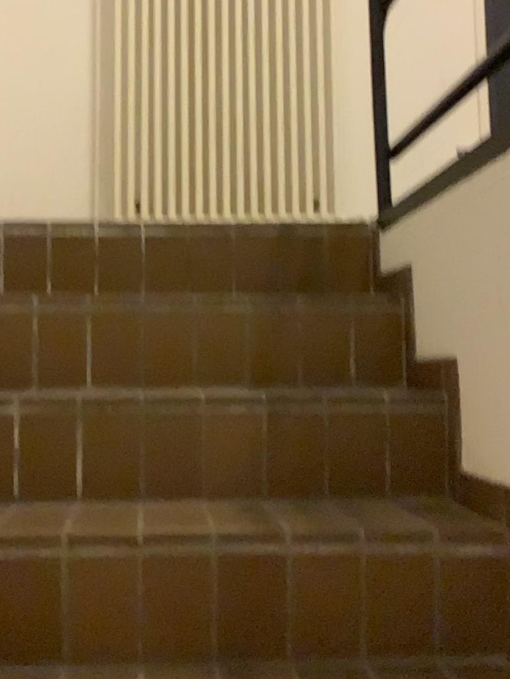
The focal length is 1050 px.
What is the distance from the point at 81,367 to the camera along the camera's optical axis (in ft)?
6.68

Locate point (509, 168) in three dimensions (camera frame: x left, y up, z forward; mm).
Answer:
(-370, 249, 1532)

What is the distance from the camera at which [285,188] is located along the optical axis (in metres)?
3.45

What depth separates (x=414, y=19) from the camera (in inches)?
131

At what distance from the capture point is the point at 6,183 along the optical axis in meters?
3.49

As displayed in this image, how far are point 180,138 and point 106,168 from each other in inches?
10.7

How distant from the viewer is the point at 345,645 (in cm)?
153

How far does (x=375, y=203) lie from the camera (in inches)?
95.0

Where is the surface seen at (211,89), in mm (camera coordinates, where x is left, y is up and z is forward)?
(147, 841, 3467)

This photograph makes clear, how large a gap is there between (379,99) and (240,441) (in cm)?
102

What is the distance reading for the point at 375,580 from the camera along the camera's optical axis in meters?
1.53

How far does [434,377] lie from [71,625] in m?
0.76

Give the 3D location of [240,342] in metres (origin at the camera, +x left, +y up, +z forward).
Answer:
(0.03, 0.00, 2.08)

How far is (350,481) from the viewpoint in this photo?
5.94 feet

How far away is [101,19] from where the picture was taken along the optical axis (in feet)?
11.5
